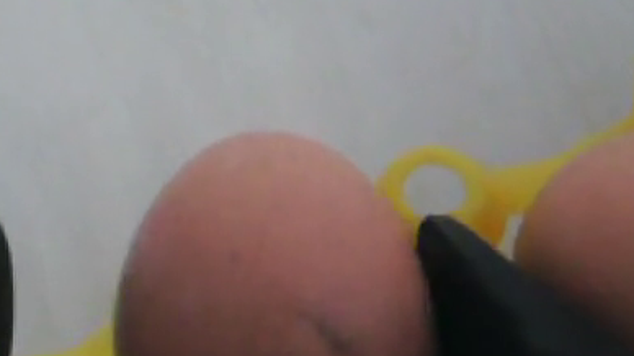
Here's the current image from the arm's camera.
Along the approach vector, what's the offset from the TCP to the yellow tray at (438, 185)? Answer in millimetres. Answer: 52 mm.
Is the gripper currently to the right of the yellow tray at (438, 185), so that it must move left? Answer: Nope.
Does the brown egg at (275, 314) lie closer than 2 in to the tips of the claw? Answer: Yep.
